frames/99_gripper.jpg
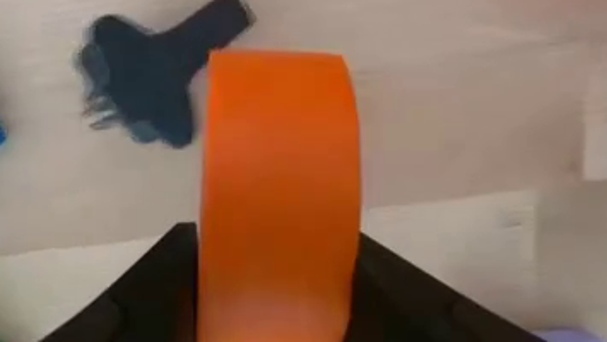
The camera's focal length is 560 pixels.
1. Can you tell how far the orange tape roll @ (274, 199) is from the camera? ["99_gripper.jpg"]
The estimated depth of the orange tape roll @ (274, 199) from the camera is 8.1 cm.
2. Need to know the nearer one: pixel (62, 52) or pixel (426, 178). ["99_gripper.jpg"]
Of pixel (62, 52) and pixel (426, 178), the camera is closer to pixel (62, 52).
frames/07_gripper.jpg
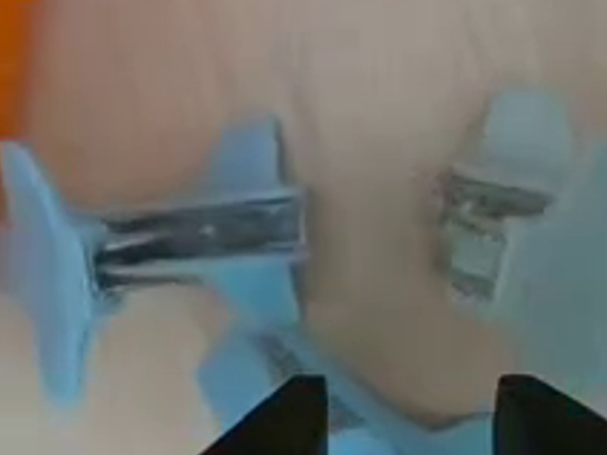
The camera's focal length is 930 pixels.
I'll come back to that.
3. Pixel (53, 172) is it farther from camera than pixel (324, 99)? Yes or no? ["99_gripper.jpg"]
yes
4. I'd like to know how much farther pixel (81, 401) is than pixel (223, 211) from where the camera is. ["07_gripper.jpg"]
From the viewpoint, pixel (81, 401) is farther than pixel (223, 211) by approximately 2.4 cm.
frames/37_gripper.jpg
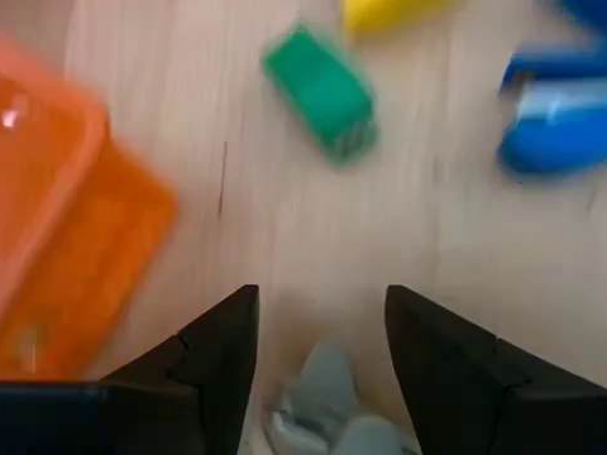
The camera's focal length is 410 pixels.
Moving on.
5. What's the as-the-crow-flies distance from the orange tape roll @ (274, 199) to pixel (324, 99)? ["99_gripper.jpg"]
The estimated distance from pixel (324, 99) to the orange tape roll @ (274, 199) is 1.8 cm.
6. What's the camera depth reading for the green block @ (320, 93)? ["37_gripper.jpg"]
The image puts the green block @ (320, 93) at a depth of 11.5 cm.
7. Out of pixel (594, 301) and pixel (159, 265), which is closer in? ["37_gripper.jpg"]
Comparing pixel (594, 301) with pixel (159, 265), the nearer to the camera is pixel (594, 301).
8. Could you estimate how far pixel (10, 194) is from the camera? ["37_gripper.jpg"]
Pixel (10, 194) is at a depth of 15.0 cm.
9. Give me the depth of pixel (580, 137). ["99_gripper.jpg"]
The image puts pixel (580, 137) at a depth of 19.2 cm.
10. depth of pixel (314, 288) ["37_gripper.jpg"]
As far as I can tell, pixel (314, 288) is 12.2 cm from the camera.
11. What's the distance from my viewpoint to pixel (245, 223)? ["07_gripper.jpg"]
The camera's distance to pixel (245, 223) comes out to 15.8 cm.
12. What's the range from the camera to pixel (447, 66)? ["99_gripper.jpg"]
Along the camera's viewing axis, pixel (447, 66) is 18.0 cm out.
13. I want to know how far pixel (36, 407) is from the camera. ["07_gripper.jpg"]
The camera sees pixel (36, 407) at a depth of 18.6 cm.
